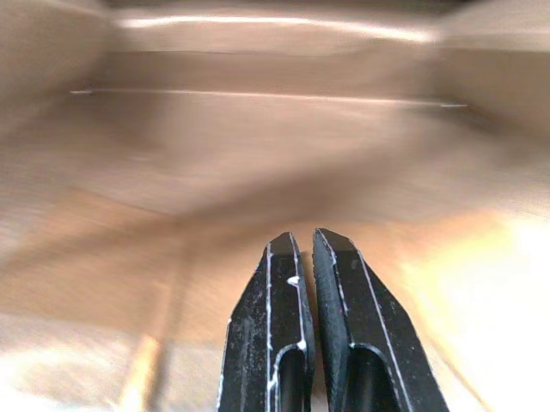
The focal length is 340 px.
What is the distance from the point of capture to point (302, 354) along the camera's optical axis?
60 millimetres

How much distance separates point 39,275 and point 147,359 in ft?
0.14

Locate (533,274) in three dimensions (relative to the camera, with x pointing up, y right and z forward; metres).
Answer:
(-0.022, 0.083, 0.105)

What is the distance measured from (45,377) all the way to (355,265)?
7.7 centimetres

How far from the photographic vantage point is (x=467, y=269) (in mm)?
108

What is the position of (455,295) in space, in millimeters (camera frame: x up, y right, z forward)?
(-28, 57, 103)

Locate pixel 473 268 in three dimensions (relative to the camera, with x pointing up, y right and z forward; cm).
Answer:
(-2.1, 6.6, 10.9)

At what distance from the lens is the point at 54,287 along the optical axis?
0.10m

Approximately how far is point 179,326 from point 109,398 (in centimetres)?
2.1

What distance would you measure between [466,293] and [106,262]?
4.35 inches

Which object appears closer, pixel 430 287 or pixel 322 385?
pixel 322 385

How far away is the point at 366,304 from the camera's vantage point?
0.217ft

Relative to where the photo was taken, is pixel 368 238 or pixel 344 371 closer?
pixel 344 371

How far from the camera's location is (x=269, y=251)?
3.13 inches

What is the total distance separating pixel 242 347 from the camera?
0.06 meters

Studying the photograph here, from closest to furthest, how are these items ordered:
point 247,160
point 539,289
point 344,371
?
point 344,371
point 539,289
point 247,160

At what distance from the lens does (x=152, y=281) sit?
0.322 feet

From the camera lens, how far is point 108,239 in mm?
109

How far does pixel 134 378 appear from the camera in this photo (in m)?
0.08

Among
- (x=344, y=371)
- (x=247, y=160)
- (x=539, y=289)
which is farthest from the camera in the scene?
(x=247, y=160)

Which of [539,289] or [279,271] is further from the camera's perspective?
[539,289]

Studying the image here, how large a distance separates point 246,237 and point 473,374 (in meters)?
0.07
